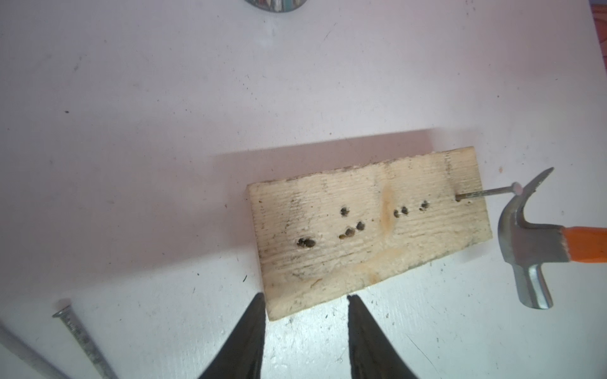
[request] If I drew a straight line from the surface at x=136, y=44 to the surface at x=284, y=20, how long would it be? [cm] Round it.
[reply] 12
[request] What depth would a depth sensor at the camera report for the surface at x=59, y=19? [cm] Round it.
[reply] 14
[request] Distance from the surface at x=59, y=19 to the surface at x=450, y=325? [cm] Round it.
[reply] 40
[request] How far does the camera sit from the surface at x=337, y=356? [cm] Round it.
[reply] 18
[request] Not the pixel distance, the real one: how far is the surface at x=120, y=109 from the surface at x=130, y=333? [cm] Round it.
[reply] 14
